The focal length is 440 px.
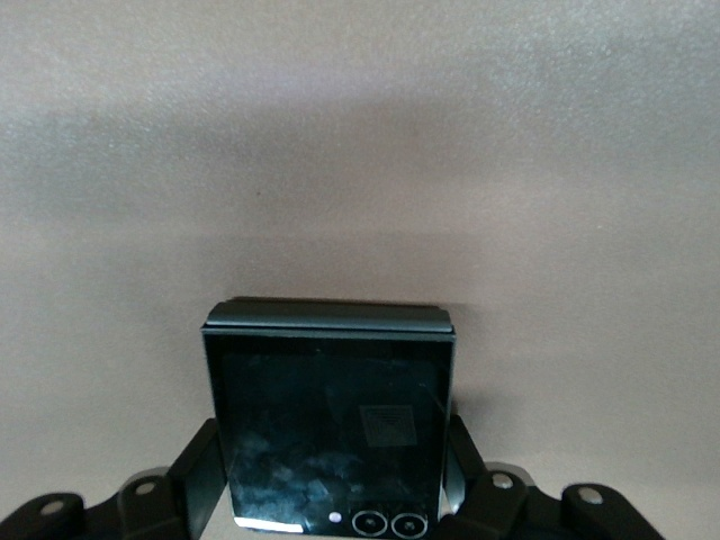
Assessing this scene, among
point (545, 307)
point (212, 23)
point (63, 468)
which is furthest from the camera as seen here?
point (63, 468)

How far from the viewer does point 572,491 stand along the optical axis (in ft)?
0.336

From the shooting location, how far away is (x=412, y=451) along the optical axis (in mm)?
128

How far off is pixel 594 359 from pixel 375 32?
4.37 inches

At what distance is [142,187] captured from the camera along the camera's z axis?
12.1 centimetres

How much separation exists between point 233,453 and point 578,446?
112 millimetres

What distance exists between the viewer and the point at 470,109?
0.108 m

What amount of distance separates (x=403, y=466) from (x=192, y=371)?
0.074 meters

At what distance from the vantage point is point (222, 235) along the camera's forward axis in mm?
125

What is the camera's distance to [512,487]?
10.5 cm

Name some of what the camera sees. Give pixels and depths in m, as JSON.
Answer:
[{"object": "phone", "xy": [329, 426], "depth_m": 0.126}]

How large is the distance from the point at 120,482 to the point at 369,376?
0.379ft

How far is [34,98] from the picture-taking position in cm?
11.4

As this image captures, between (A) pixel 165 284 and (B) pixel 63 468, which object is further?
(B) pixel 63 468

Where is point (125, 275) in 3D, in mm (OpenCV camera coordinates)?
(-72, 1, 132)

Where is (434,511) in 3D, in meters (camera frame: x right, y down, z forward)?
(0.023, 0.075, 0.136)

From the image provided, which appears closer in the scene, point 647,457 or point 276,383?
point 276,383

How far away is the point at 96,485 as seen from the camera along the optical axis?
0.166 meters
